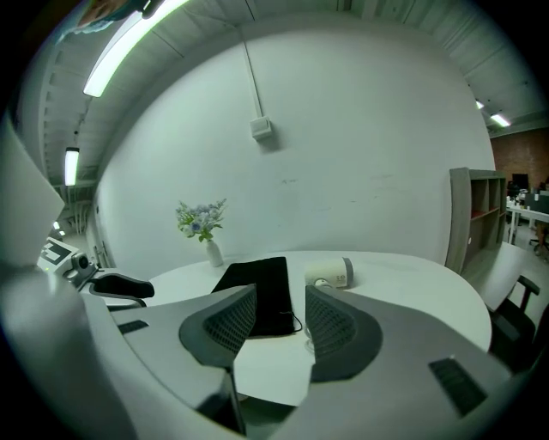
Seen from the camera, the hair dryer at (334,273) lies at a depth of twenty-nine centimetres.
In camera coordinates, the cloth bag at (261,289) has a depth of thirty-six centimetres.
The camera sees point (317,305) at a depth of nine centimetres.
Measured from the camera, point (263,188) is sixty centimetres away.
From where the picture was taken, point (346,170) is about fifty-one centimetres away.
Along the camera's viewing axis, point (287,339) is nineteen centimetres out.
